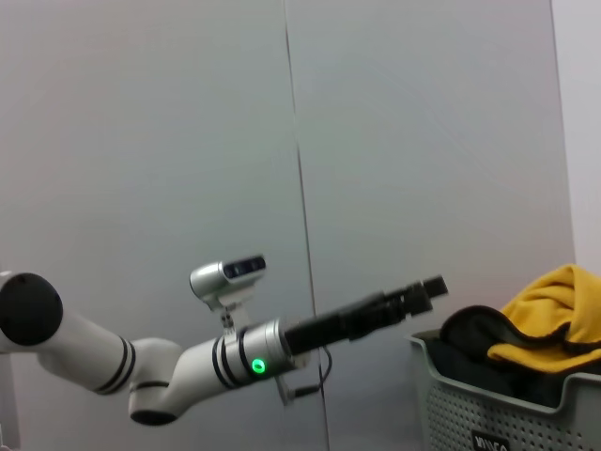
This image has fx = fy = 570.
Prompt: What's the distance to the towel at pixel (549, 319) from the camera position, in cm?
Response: 64.4 centimetres

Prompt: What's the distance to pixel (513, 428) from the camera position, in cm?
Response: 51.8 centimetres

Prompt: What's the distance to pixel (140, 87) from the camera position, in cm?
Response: 72.7 centimetres

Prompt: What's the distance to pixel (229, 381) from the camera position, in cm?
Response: 53.2 centimetres

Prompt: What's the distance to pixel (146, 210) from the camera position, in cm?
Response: 71.9 centimetres

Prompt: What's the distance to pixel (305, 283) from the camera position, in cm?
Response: 75.3 centimetres

